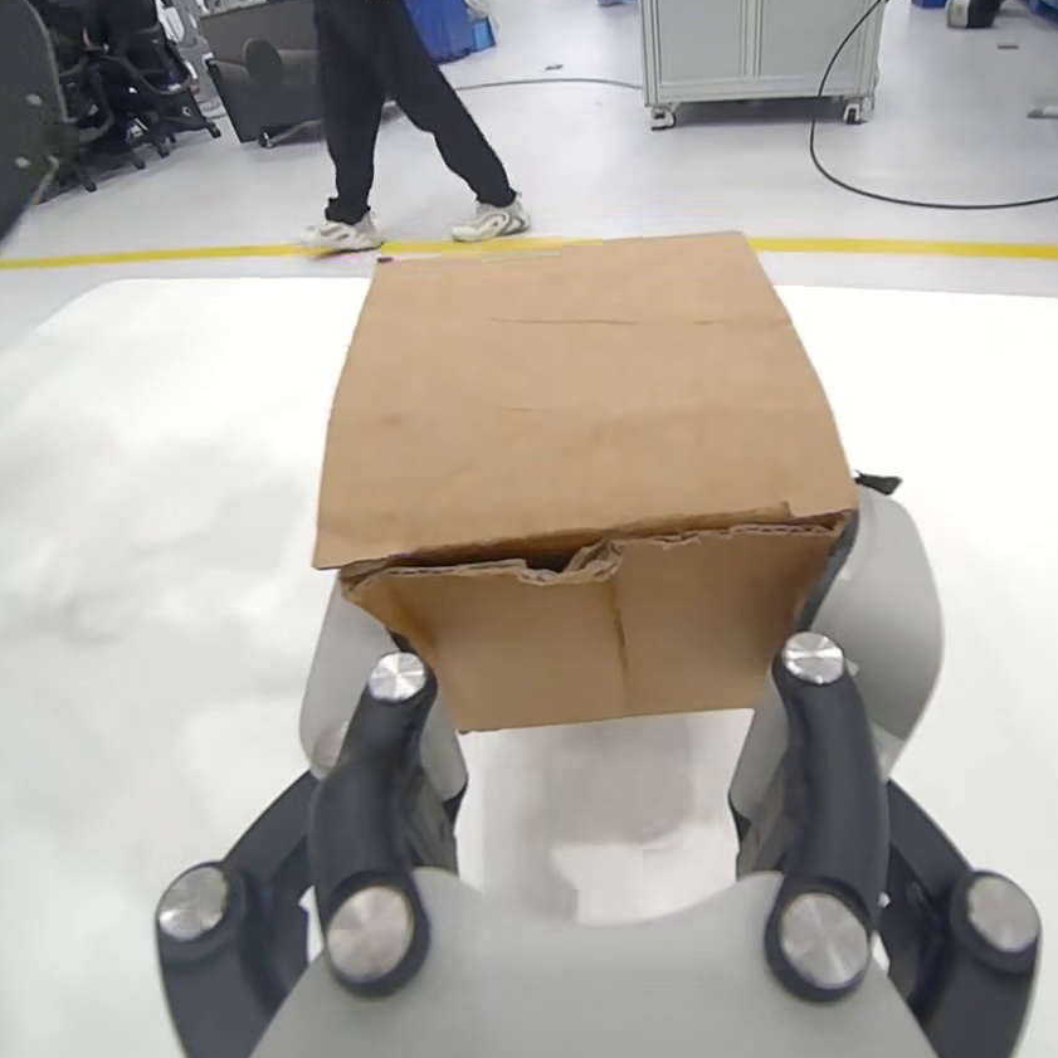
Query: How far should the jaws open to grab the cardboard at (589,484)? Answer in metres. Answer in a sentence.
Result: The real-world width of the cardboard at (589,484) is close to 0.083 metres.
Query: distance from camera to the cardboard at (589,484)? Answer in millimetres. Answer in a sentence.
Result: The estimated depth of the cardboard at (589,484) from the camera is 96 millimetres.
